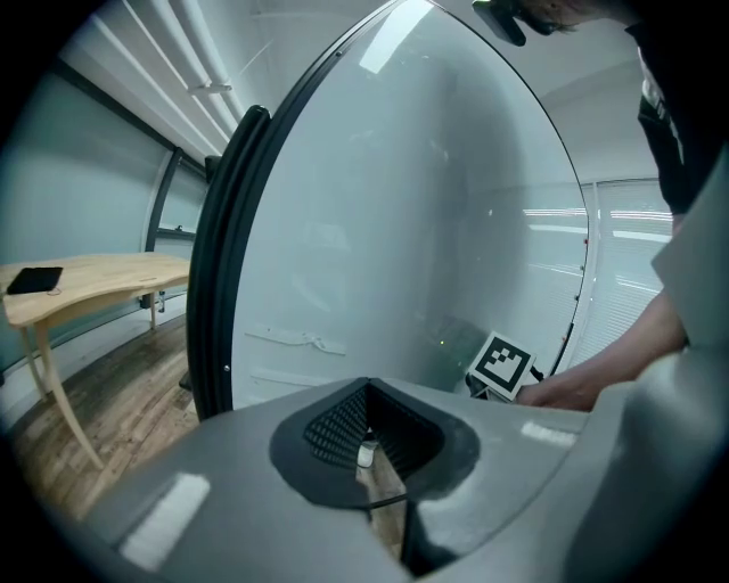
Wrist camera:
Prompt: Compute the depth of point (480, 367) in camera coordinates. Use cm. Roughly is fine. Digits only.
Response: 17

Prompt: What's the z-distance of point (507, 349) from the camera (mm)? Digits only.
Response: 163

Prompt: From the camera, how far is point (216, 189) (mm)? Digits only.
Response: 107

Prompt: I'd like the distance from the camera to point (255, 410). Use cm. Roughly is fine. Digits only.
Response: 6

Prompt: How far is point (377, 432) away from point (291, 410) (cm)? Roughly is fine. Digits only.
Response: 6

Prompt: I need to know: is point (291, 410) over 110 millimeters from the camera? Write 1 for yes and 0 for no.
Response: 0

